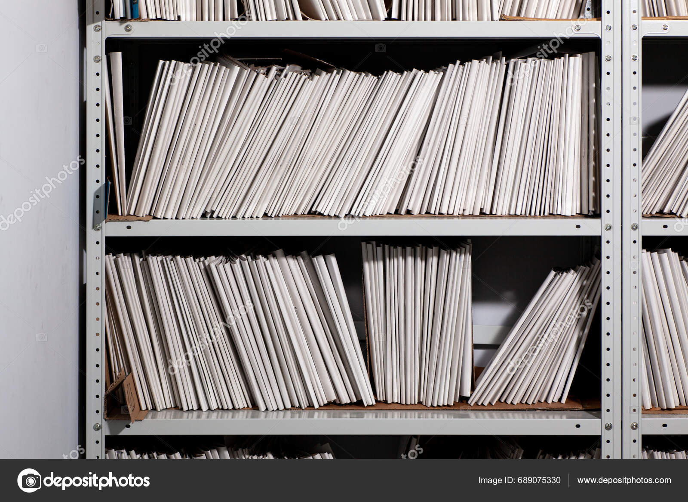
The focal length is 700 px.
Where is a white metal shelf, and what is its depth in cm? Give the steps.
Pixel: (351, 29)
Edge pixels: (103, 29), (598, 29)
Span in the image = 598 − 103 = 495 px
Real span ≈ 96.8 cm
Depth = focal length × real span ÷ span in the image = 700 × 96.8 ÷ 495 = 136.9 cm
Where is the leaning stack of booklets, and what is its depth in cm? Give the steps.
Pixel: (370, 139)
Edge pixels: (139, 146), (593, 136)
Span in the image = √((593 − 139)² + (146 − 136)²) = 454 px
Real span ≈ 92.0 cm
Depth = focal length × real span ÷ span in the image = 700 × 92.0 ÷ 454 = 141.9 cm
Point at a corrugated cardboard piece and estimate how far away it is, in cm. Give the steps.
Pixel: (129, 403)
Edge pixels: (119, 373), (127, 419)
Span in the image = √((127 − 119)² + (419 − 373)²) = 47 px
Real span ≈ 9.3 cm
Depth = focal length × real span ÷ span in the image = 700 × 9.3 ÷ 47 = 138.5 cm
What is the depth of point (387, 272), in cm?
143.9
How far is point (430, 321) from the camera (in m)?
1.446
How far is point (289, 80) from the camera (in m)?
1.399
